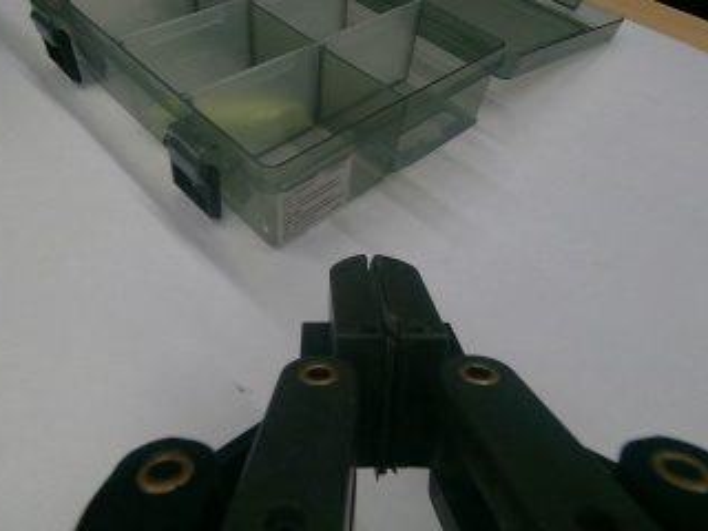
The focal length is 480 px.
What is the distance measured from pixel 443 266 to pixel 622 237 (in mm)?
80

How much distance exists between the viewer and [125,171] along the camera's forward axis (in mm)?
198

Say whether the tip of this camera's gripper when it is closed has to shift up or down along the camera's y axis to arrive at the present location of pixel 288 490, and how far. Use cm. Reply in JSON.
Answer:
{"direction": "down", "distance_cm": 1.7}

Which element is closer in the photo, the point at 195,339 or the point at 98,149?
the point at 195,339

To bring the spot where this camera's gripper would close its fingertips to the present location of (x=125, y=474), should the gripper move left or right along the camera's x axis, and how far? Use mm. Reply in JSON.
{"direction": "left", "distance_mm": 29}

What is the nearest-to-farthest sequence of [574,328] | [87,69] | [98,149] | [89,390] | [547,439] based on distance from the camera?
[547,439], [89,390], [574,328], [98,149], [87,69]

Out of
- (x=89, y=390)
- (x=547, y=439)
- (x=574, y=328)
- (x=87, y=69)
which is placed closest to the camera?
(x=547, y=439)

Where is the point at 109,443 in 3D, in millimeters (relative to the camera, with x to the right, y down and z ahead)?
(-70, 51, 134)

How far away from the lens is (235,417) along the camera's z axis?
0.14 metres

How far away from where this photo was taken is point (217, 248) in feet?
0.59

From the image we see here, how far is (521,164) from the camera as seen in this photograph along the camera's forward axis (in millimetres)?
226

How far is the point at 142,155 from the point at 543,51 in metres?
0.22

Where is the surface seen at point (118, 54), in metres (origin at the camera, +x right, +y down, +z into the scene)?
(-0.092, -0.082, 0.182)

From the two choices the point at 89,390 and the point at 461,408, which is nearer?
the point at 461,408

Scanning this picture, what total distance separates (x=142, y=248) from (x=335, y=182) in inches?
2.99

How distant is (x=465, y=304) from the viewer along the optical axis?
0.577 feet

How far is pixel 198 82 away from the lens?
221mm

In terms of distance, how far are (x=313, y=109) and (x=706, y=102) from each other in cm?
21.9

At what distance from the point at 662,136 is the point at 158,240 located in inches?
9.73

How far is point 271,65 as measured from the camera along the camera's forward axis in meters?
0.18

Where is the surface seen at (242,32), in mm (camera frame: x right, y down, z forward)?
(-52, -109, 220)

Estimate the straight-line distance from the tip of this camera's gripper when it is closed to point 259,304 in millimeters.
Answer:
65

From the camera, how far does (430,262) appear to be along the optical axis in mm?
186

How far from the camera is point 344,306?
87 mm

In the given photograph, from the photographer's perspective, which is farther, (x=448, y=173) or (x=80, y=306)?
(x=448, y=173)

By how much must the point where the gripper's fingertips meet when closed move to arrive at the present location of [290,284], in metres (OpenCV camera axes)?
(-0.026, 0.000, 0.061)

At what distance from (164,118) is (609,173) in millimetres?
198
